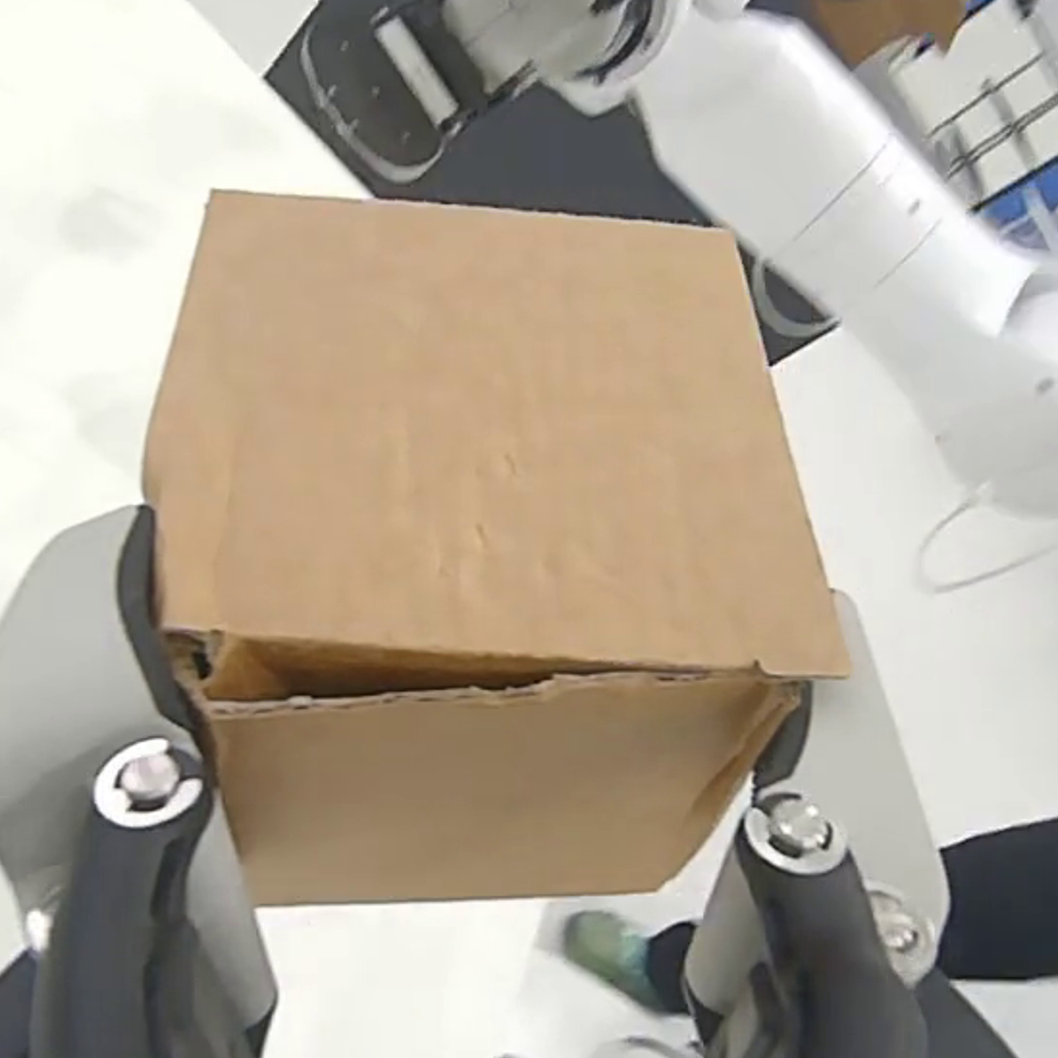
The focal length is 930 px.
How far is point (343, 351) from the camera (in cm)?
12.0
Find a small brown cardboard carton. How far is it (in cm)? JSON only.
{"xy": [498, 606], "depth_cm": 10.3}
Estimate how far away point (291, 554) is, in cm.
10.4
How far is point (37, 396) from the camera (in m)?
0.44
